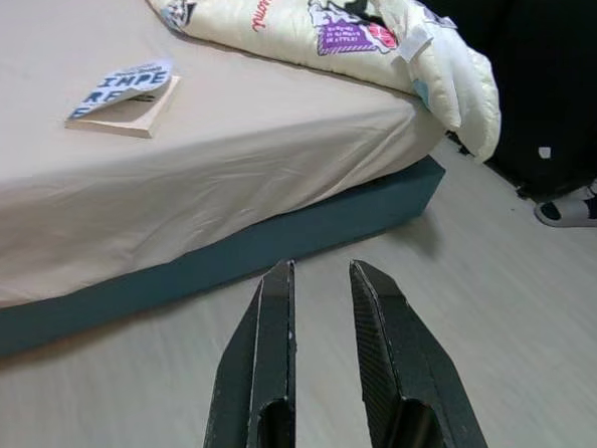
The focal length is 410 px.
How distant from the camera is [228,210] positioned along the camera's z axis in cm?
80.7

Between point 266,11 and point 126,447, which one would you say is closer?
point 126,447

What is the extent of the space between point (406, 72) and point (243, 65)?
36.2 centimetres

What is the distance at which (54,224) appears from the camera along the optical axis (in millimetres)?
654

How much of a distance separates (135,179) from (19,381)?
1.707ft

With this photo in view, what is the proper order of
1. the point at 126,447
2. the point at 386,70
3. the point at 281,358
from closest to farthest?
the point at 281,358 < the point at 126,447 < the point at 386,70

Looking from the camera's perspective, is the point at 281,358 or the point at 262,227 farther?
the point at 262,227

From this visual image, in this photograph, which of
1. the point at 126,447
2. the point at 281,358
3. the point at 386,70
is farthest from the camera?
the point at 386,70

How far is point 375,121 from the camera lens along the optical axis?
86.4cm

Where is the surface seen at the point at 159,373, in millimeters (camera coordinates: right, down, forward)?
(-296, 317, 866)

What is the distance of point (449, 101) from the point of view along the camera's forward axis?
86.3 cm

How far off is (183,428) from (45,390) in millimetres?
296

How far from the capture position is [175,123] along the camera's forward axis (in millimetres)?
734

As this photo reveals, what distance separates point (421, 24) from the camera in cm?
84.4

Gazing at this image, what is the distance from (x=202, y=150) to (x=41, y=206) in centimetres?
26.8

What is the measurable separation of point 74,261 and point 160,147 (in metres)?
0.252

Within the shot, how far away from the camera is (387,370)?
0.073m

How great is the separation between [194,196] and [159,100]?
0.187 meters

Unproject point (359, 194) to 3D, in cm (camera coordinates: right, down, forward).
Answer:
(15.0, -7.3, 101.7)

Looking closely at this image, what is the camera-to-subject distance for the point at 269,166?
0.794 metres

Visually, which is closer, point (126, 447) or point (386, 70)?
point (126, 447)

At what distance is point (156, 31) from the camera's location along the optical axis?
3.250 feet

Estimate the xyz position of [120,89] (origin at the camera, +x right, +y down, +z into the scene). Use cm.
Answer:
(-33.5, -25.2, 75.8)
